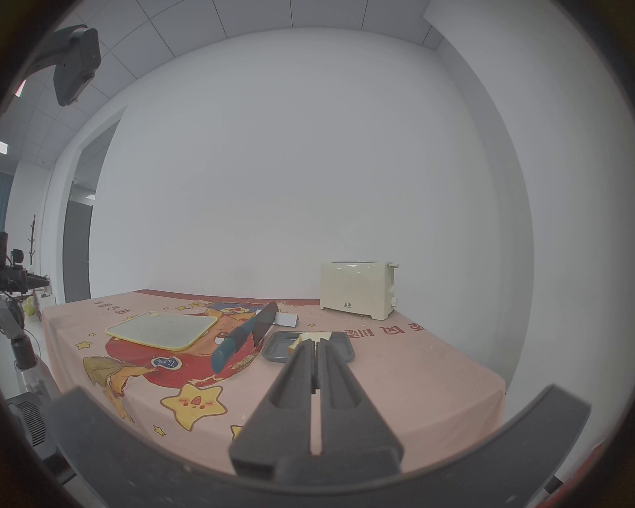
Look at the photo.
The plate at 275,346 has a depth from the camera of 0.311m.
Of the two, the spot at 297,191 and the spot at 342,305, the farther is the spot at 297,191.
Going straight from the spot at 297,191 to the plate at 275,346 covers 0.617m.
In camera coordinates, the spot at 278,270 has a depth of 0.713m.
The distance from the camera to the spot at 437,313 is 0.711m.
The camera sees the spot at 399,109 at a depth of 0.740m.
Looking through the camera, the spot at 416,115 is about 0.740m away.
